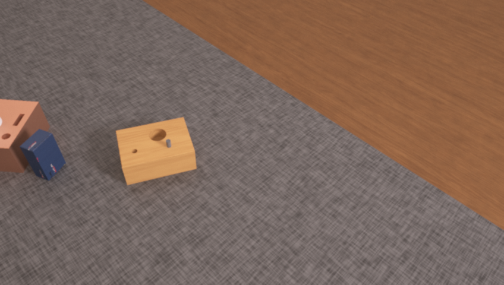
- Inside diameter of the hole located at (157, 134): 0.8 inches
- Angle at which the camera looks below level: 47 deg
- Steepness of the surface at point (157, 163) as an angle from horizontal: 90 deg
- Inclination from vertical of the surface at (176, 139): 90 deg
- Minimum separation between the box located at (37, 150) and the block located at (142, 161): 2.6 inches
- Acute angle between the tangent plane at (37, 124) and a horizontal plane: 90 deg
